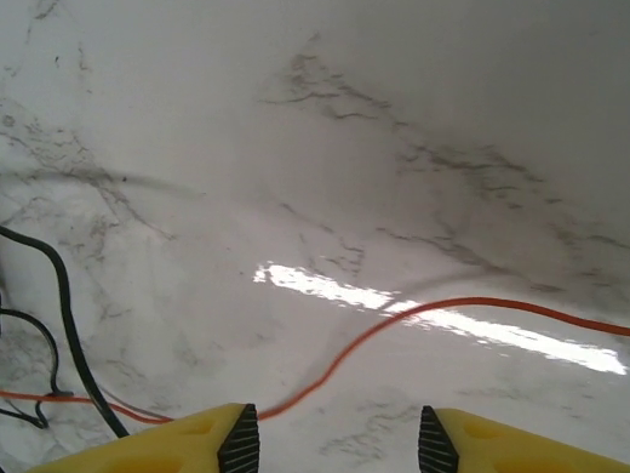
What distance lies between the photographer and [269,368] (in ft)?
0.51

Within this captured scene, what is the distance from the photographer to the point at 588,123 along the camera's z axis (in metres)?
0.10

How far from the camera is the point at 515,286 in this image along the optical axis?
116 millimetres

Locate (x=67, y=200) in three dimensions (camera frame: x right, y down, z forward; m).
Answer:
(-0.085, -0.012, 0.167)

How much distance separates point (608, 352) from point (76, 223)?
16.7 cm

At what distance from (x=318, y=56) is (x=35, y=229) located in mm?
126

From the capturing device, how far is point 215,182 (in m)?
0.14

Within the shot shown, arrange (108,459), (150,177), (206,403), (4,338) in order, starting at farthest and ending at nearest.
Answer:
(4,338) > (206,403) > (150,177) > (108,459)

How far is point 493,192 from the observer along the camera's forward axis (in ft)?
0.36

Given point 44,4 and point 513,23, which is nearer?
point 513,23

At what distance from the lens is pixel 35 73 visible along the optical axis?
15.5 cm

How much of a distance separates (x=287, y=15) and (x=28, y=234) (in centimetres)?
12.8

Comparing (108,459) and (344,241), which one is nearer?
(108,459)

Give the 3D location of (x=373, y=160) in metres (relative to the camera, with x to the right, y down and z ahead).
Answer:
(0.015, -0.019, 0.120)

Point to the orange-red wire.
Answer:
(463, 301)

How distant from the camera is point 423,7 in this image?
0.10 meters

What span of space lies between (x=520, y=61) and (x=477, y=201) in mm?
32

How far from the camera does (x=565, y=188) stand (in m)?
0.10
